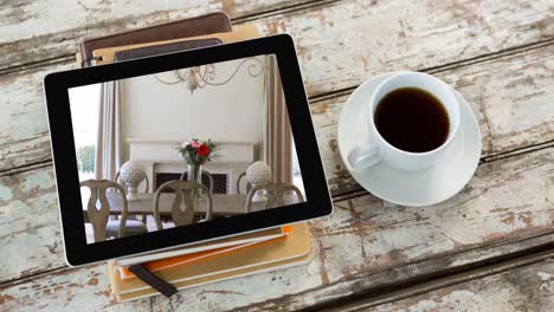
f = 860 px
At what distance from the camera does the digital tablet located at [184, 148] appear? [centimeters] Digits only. 78.5
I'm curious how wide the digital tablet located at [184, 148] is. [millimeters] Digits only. 239
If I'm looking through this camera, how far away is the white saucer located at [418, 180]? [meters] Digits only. 0.844
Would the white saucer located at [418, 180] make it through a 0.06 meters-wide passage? no
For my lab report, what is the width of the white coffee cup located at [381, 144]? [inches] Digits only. 4.0
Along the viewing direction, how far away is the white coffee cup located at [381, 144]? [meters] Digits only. 0.802
